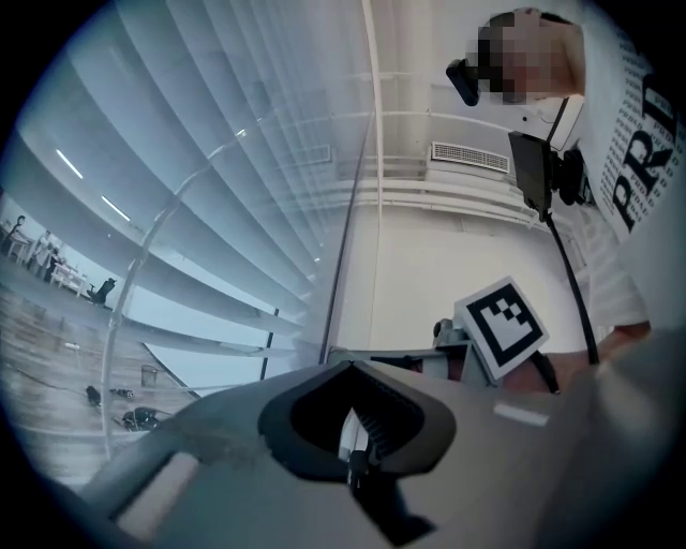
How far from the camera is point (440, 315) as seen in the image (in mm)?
1392

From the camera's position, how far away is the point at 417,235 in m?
1.779

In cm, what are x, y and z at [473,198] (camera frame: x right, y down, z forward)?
(137.7, -82.9, 139.7)

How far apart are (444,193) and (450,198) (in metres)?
0.087

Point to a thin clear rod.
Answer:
[119,305]

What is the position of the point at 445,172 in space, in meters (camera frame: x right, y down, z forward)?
(0.970, -1.011, 1.282)

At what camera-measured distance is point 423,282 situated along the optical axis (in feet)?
5.034

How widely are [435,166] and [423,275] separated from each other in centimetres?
107.5

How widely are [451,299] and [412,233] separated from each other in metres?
0.866

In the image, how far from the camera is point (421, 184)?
54.44 inches

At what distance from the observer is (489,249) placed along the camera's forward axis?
165.8 centimetres

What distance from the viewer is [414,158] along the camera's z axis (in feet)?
4.755

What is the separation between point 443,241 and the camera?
1728mm

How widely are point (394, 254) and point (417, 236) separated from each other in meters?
0.398

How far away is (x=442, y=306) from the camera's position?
4.680ft

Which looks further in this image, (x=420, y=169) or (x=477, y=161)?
(x=420, y=169)
